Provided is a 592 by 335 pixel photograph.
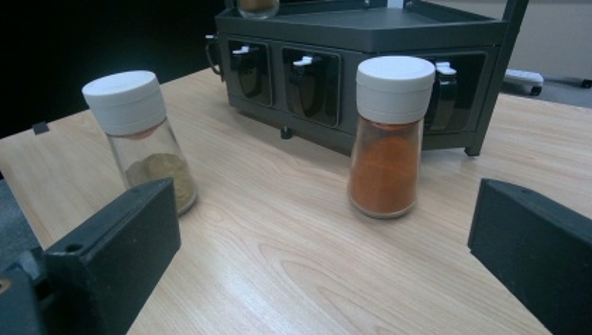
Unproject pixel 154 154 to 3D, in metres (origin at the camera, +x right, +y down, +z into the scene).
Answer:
(-0.130, -0.012, 0.279)

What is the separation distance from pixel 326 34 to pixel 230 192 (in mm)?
200

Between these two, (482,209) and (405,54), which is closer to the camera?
(482,209)

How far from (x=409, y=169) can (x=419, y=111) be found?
0.181 ft

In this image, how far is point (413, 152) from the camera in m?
0.262

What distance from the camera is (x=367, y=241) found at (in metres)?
0.274

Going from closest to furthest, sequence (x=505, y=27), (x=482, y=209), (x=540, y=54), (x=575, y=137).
(x=482, y=209) → (x=505, y=27) → (x=575, y=137) → (x=540, y=54)

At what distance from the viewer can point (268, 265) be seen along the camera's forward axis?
261mm

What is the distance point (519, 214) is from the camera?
0.254ft

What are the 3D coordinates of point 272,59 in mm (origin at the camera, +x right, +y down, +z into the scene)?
(-30, -138, 392)

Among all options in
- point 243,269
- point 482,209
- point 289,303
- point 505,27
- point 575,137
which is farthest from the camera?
point 575,137

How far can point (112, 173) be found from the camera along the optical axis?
1.315 ft

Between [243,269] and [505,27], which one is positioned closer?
[243,269]

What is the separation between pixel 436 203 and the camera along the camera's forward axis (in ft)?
1.013

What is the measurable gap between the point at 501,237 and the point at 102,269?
0.098 metres

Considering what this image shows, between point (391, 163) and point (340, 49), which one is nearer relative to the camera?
point (391, 163)

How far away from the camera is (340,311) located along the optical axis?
22.1 cm

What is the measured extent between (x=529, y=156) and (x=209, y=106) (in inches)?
19.42

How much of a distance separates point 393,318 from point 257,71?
1.085 feet

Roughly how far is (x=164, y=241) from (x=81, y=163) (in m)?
0.435

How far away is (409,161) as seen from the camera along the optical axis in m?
0.263

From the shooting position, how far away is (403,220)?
292 millimetres

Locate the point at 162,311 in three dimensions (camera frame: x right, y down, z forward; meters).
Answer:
(-0.102, 0.111, 0.233)
